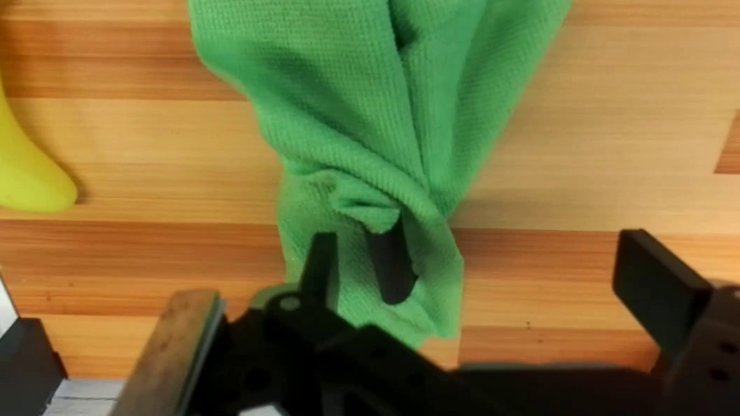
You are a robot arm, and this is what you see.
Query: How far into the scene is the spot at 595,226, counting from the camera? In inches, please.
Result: The depth is 7.7 inches.
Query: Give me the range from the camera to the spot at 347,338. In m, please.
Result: Its depth is about 0.096 meters.
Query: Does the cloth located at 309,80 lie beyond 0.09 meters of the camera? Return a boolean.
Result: True
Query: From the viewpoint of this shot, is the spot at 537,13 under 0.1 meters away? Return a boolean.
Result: False
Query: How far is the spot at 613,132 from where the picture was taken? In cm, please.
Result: Roughly 17.7 centimeters from the viewpoint.
